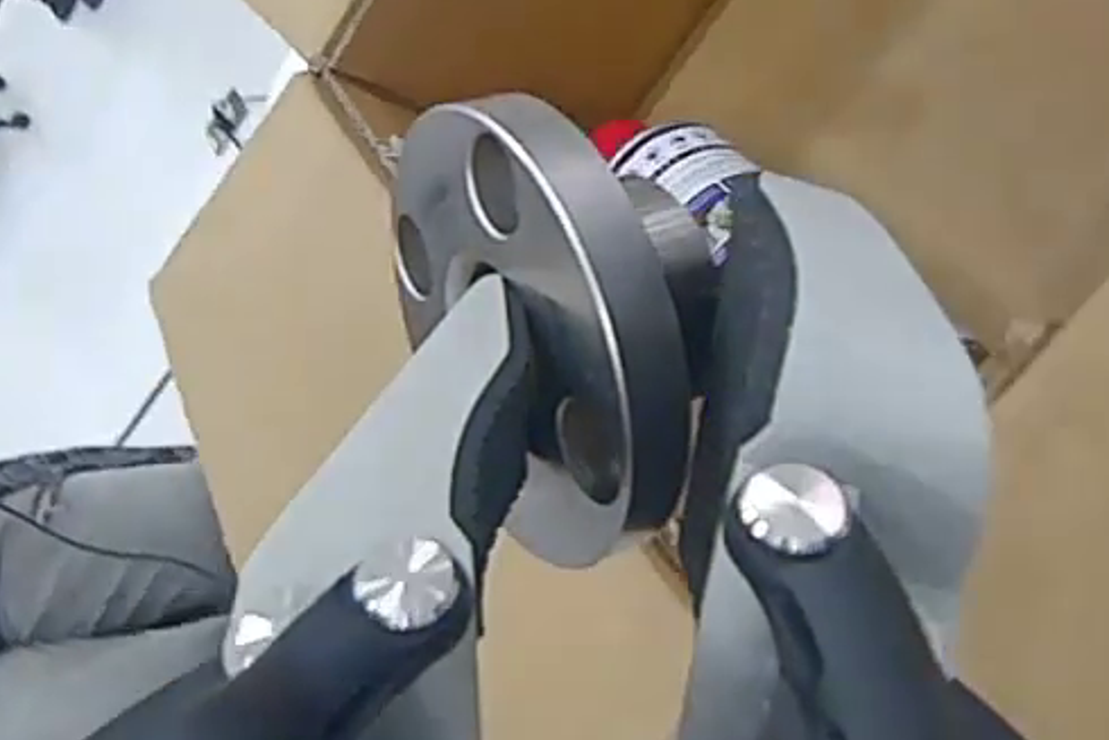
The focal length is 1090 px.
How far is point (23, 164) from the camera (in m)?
2.93
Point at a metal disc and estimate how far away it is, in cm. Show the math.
Position in the image: (501, 191)
Endpoints: (435, 109), (660, 525)
Size in pixels = √((660 - 435)² + (525 - 109)²) = 473 px
Real size ≈ 5.7 cm
Distance = focal length × real size / size in pixels = 1090 × 5.7 / 473 = 13.1 cm
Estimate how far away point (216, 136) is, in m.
2.20
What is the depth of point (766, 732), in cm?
8.8
